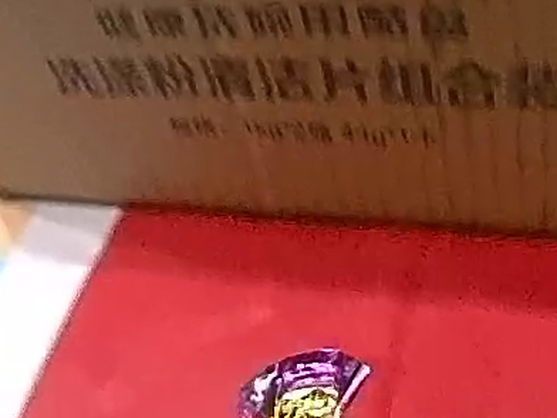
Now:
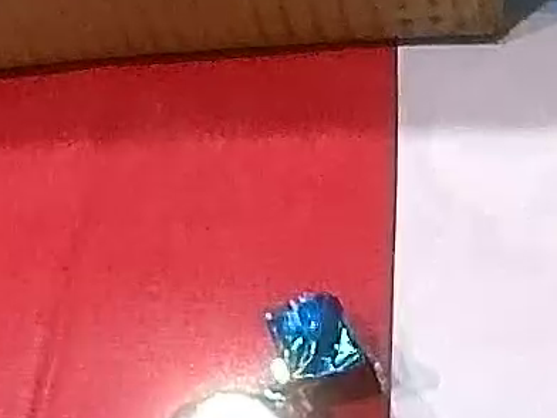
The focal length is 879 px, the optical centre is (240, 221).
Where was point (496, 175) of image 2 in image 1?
out of view
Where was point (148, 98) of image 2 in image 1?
[442, 265]
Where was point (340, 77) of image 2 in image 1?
out of view
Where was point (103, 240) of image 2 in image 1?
[411, 389]
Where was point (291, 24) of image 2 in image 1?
out of view
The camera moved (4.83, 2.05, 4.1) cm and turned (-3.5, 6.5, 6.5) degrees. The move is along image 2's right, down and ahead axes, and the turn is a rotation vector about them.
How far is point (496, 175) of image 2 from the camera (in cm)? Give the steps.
Match in image 1: out of view, so can't triangulate
Depth by eye ≈ 16.0 cm
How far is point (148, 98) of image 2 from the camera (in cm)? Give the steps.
Match in image 1: (442, 265)
Lens distortion: small
Corrected for the turn = (442, 265) rotated by (3.5, -6.5, -6.5) degrees = (340, 194)
Shift in x = 340 - 148 = 192 px
Pixels from centre = 340 - 240 = 100 px
Depth = (focal length × move right - pixels from centre × move ahead) / shift = (879 × 4.83 - 100 × 4.1) / 192 = (4245.57 - 410) / 192 = 3835.57 / 192 = 20.0 cm
